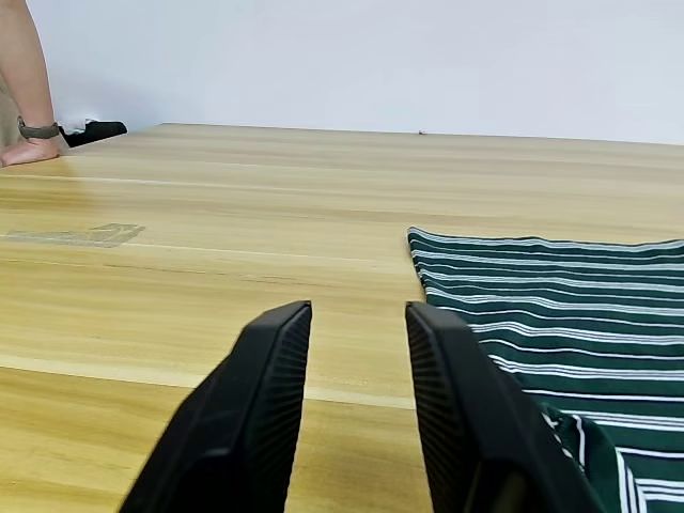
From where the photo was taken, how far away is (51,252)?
288 mm

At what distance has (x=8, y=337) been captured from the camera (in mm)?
203

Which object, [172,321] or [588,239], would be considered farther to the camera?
[588,239]

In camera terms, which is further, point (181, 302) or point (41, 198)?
point (41, 198)

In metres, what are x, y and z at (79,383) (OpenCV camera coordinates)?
(-0.149, 0.058, 0.179)

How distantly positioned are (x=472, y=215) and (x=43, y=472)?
0.413m

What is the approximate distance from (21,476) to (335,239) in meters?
0.266

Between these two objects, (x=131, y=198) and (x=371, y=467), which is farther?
(x=131, y=198)

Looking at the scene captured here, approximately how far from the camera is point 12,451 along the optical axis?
14.5 centimetres

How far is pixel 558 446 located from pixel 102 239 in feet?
1.242

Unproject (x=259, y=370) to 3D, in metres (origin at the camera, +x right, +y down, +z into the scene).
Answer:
(-0.017, 0.018, 0.063)

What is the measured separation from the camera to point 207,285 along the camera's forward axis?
26.0 cm

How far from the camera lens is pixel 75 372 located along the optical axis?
0.606 feet

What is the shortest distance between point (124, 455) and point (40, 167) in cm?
55.0

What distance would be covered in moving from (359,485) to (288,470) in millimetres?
86

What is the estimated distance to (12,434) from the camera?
5.97 inches

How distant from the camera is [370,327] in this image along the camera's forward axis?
0.749 feet

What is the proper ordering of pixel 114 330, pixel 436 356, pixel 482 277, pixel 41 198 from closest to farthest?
pixel 436 356 → pixel 114 330 → pixel 482 277 → pixel 41 198

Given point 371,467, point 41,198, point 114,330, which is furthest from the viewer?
point 41,198

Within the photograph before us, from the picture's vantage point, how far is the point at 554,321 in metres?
0.229

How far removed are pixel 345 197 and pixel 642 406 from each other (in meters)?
0.348

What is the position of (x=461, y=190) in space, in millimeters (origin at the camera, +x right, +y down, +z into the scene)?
(160, -123, 455)

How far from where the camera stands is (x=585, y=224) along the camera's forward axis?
0.372 meters
